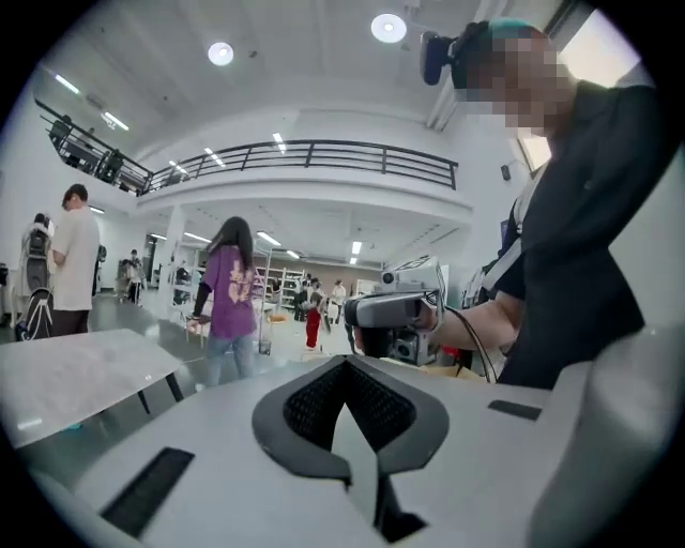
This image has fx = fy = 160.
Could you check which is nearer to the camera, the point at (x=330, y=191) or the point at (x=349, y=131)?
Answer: point at (x=330, y=191)
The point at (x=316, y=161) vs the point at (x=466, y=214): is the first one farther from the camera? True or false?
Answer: True
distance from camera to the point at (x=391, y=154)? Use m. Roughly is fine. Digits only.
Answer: 2.4
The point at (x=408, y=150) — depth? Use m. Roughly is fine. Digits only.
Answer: 2.3
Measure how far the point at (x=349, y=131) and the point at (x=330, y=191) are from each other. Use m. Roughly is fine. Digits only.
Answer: 1.7
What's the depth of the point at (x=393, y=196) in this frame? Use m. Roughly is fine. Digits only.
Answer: 2.1
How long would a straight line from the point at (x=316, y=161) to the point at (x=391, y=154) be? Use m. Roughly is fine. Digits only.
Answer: 1.3
